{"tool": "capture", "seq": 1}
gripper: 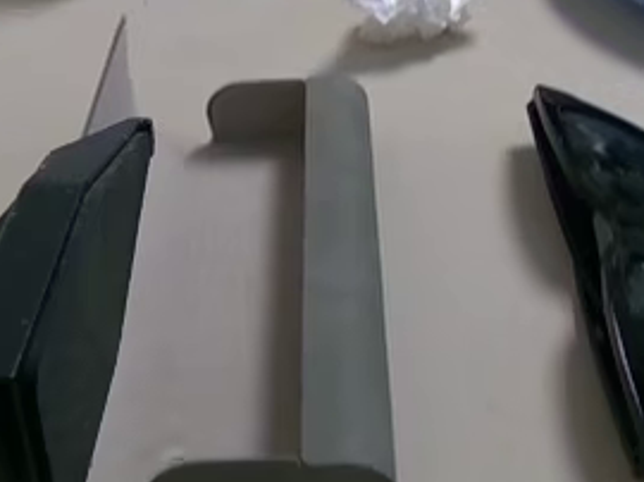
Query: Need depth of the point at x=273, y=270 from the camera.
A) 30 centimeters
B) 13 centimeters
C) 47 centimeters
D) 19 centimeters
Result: A)
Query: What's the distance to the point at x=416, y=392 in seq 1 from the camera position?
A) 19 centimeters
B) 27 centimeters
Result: B)
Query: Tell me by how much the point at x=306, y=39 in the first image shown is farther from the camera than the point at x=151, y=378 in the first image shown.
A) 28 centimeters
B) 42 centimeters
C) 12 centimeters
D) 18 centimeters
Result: C)
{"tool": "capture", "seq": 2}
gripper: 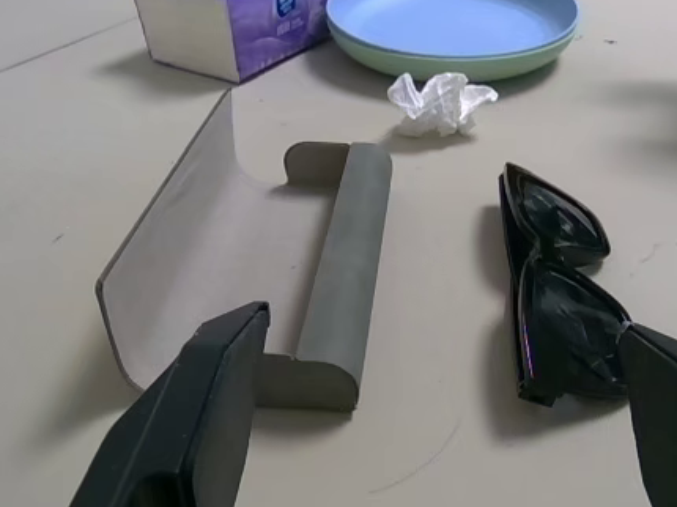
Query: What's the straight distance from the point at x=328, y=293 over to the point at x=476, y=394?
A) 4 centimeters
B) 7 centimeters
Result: B)
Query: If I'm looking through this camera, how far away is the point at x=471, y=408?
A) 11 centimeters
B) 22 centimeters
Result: B)
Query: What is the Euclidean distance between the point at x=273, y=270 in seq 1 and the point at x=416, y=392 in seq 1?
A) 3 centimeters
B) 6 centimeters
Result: B)
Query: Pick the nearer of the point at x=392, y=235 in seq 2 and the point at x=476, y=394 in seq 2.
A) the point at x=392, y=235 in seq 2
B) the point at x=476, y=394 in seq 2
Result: B)
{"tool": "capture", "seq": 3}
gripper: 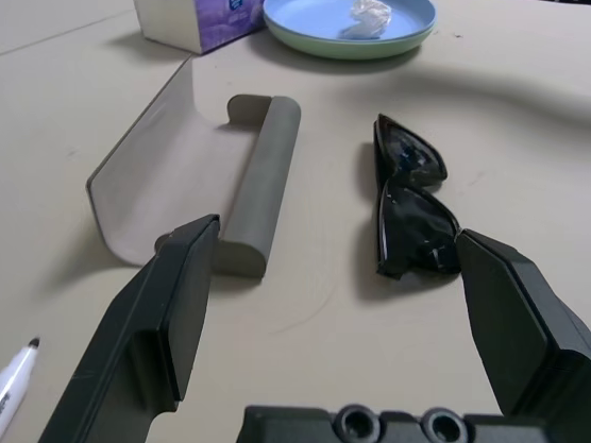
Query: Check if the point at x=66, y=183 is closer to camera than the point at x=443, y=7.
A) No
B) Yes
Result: B)
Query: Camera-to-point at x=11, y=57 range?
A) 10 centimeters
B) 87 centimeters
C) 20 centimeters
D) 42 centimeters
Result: D)
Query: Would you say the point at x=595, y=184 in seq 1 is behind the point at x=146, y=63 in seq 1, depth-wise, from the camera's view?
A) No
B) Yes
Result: A)
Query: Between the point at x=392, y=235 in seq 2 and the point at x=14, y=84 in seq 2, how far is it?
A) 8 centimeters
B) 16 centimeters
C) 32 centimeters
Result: C)
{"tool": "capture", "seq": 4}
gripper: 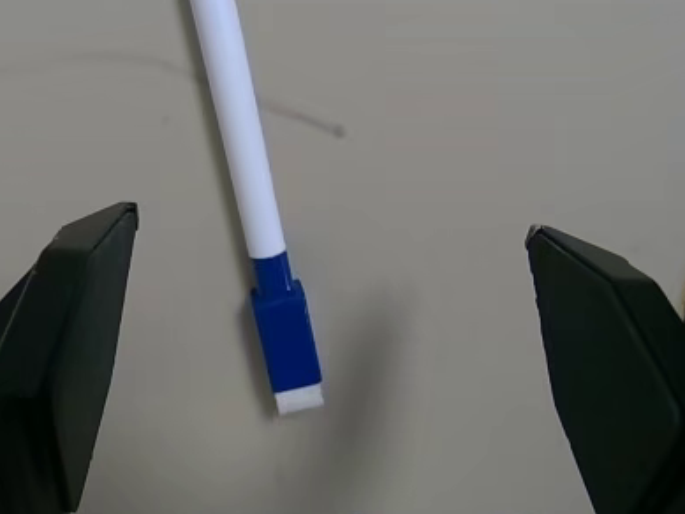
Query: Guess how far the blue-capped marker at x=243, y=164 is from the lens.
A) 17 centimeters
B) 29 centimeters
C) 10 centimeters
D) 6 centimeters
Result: A)
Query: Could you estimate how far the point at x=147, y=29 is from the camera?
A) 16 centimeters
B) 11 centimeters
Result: A)
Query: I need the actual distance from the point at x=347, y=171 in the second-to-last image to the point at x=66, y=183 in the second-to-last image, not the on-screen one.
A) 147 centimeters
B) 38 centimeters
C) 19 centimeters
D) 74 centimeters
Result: C)
